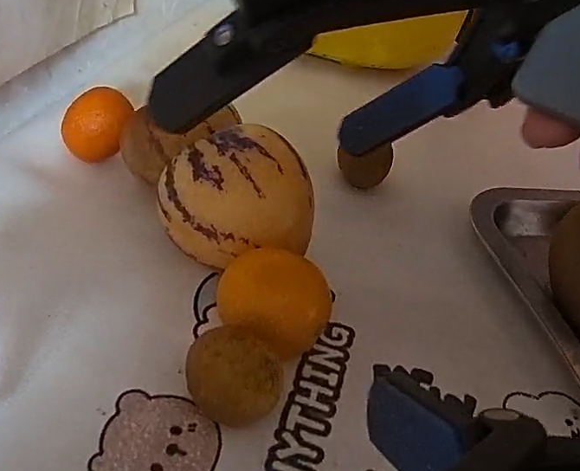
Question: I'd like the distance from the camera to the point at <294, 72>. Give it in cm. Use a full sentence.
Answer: In camera coordinates, the point at <294, 72> has a depth of 40.1 centimeters.

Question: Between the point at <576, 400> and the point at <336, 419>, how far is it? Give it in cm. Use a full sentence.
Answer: Going straight from the point at <336, 419> to the point at <576, 400> covers 9.7 centimeters.

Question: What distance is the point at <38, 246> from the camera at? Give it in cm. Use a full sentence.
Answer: Along the camera's viewing axis, the point at <38, 246> is 21.4 centimeters out.

